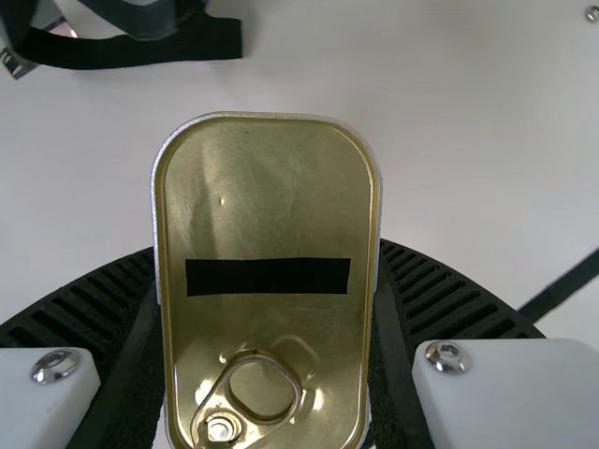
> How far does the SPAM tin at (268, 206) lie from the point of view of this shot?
Its depth is about 91 millimeters.
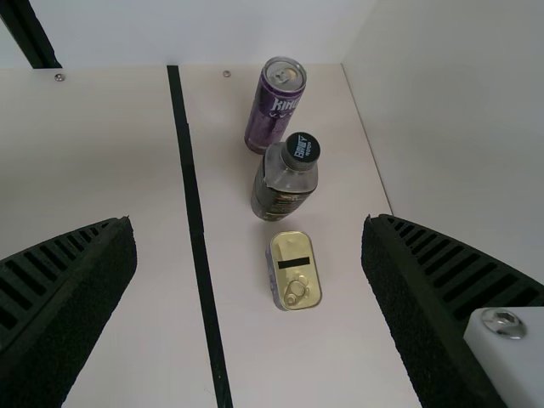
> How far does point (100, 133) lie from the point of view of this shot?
Its depth is about 486 millimeters.
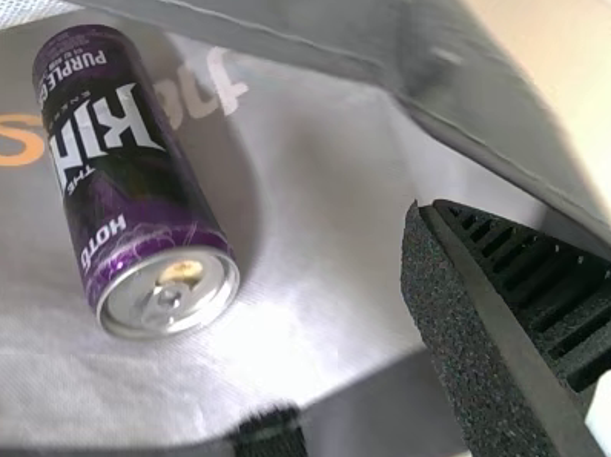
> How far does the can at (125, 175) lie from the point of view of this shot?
Its depth is about 234 millimeters.
